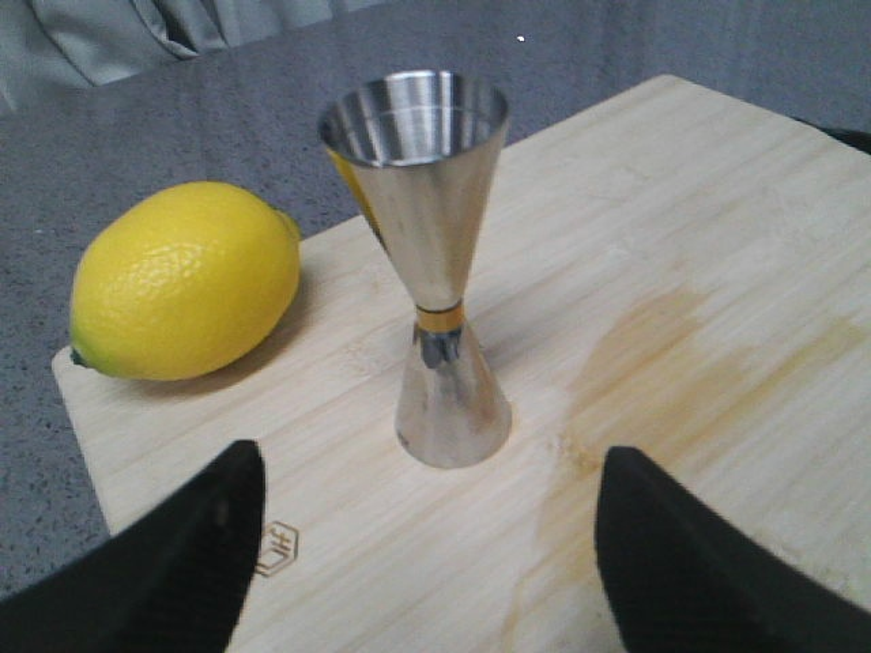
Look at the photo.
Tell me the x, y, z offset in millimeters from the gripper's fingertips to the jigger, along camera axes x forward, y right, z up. [59, -5, 75]
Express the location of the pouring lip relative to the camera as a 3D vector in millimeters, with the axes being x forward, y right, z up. [172, -17, 50]
